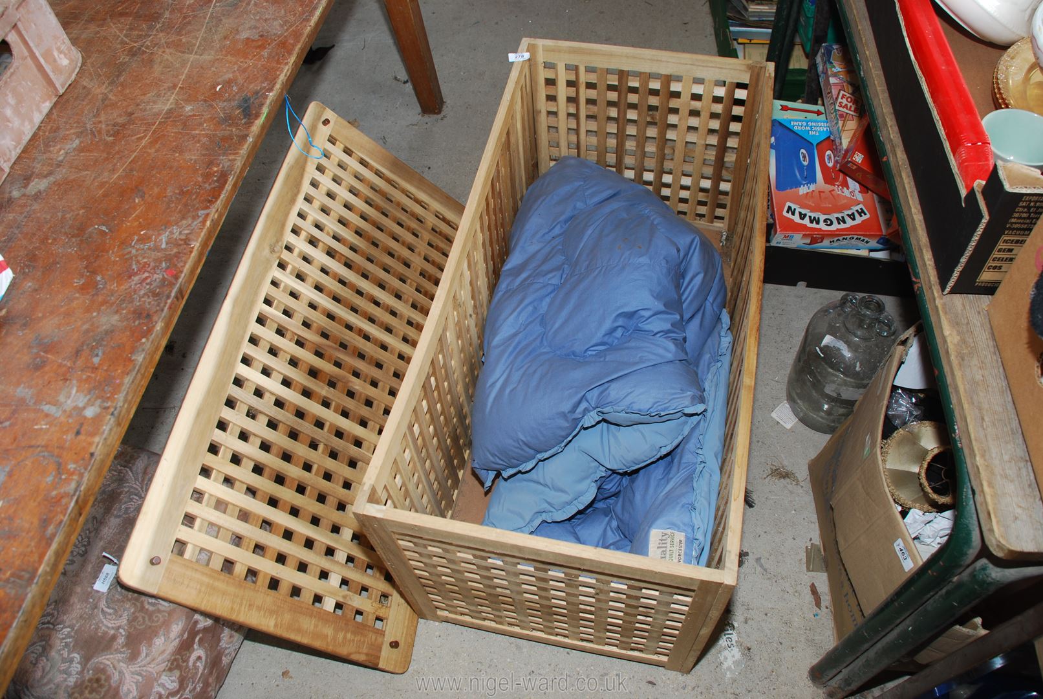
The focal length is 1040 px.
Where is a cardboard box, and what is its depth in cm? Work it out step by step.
Location: (870, 516)
Endpoints: (898, 338), (917, 661)
Size in pixels = √((917 - 898)² + (661 - 338)²) = 324 px
Real size ≈ 44.3 cm
Distance from the camera = focal length × real size / size in pixels = 1040 × 44.3 / 324 = 142.2 cm
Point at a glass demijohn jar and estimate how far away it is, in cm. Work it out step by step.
Location: (838, 360)
Endpoints: (804, 424), (872, 296)
Size in pixels = √((872 - 804)² + (424 - 296)²) = 145 px
Real size ≈ 23.3 cm
Distance from the camera = focal length × real size / size in pixels = 1040 × 23.3 / 145 = 167.1 cm
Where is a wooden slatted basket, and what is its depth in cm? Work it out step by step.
Location: (433, 405)
Endpoints: (511, 634), (646, 50)
Size in pixels = √((646 - 511)² + (634 - 50)²) = 599 px
Real size ≈ 85.4 cm
Distance from the camera = focal length × real size / size in pixels = 1040 × 85.4 / 599 = 148.3 cm
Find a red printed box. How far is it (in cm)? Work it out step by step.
Location: (819, 188)
Endpoints: (774, 105), (853, 248)
Size in pixels = √((853 - 774)² + (248 - 105)²) = 163 px
Real size ≈ 27.5 cm
Distance from the camera = focal length × real size / size in pixels = 1040 × 27.5 / 163 = 175.5 cm
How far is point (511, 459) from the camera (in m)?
1.40
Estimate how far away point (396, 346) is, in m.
1.60
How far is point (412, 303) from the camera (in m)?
1.69
